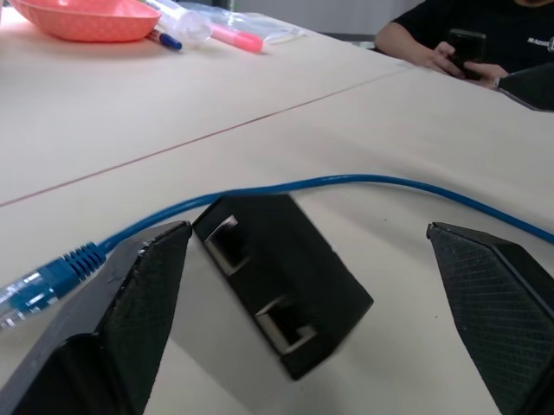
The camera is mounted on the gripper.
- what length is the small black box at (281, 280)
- about 0.058 metres
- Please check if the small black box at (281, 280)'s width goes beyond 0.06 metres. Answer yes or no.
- no
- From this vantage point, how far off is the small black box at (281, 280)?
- about 0.104 metres
